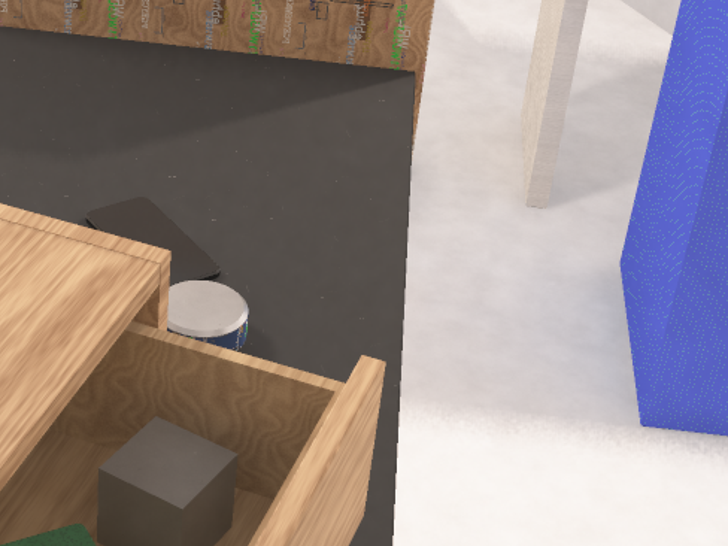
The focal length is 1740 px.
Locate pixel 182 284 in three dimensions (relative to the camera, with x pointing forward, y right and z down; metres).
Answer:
(1.580, -0.165, 0.010)

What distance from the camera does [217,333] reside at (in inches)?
60.19

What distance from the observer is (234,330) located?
153.9 cm

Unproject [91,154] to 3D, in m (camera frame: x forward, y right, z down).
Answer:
(1.813, -0.285, -0.124)

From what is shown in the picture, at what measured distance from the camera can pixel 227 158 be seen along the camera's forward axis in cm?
183.4

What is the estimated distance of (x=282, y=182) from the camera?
1806mm

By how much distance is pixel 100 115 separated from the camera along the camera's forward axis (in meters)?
1.88

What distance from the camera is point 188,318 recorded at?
1538 mm

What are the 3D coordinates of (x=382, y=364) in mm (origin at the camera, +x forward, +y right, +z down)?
(820, 9, 43)

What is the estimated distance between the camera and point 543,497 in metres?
2.88

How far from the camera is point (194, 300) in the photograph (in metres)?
1.56

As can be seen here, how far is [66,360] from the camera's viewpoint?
77.4 cm
